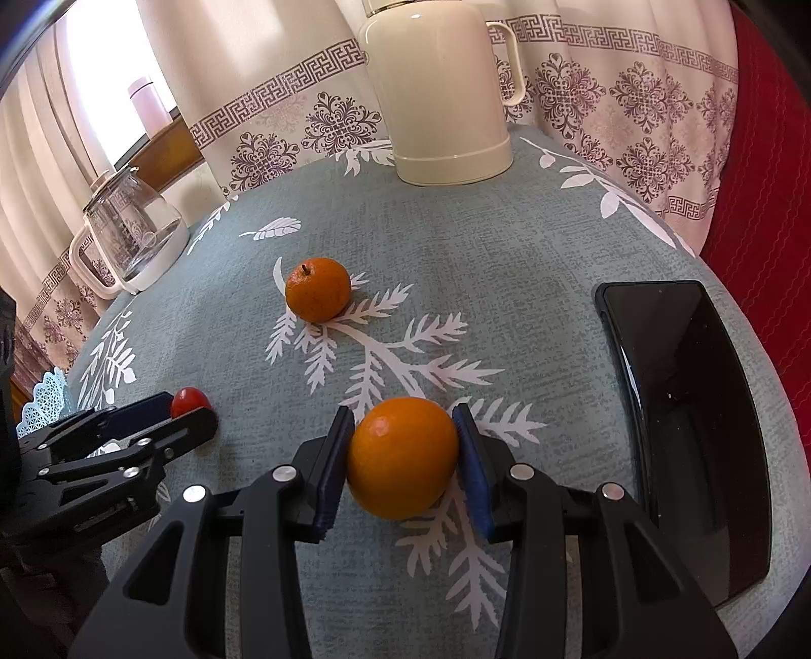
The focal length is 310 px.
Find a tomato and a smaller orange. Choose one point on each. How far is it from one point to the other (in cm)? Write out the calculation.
Tomato: at (187, 399), depth ≈ 14.6 cm
Smaller orange: at (317, 289), depth ≈ 16.6 cm
Difference in the image plane ≈ 9.9 cm
Depth difference = 16.6 − 14.6 = 2.0 cm
Distance = √(difference in the image plane² + depth difference²) = √(9.9² + 2.0²) = 10.1 cm
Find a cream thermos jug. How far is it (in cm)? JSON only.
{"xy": [469, 138], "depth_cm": 23.1}
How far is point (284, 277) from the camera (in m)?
0.23
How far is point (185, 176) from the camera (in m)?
0.47
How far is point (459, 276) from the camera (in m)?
0.18
